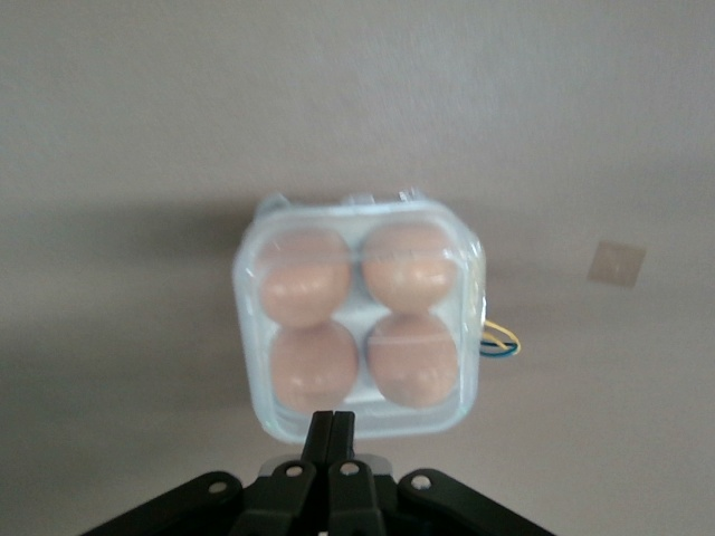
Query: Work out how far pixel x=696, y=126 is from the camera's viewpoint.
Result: Roughly 22.2 cm.
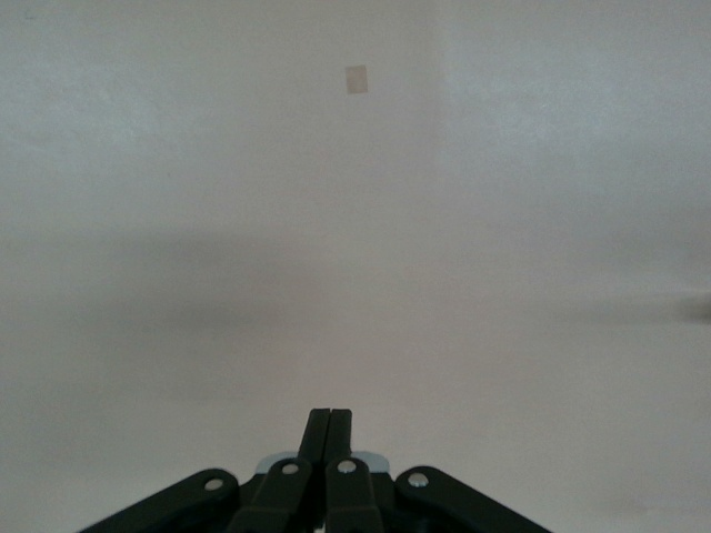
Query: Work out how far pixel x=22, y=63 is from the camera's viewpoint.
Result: Roughly 48.9 cm.
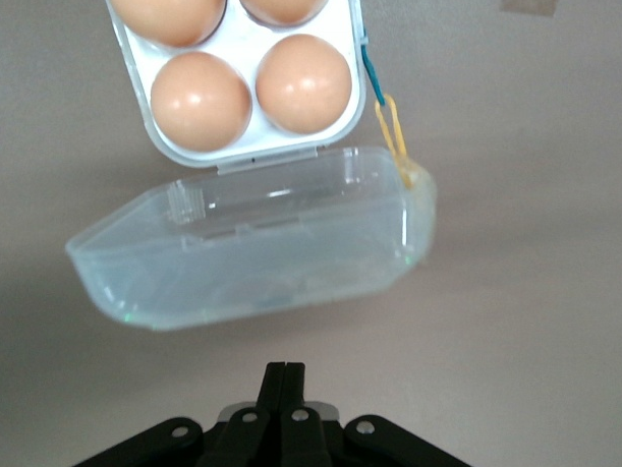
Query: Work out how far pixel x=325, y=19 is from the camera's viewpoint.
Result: Roughly 16.1 cm.
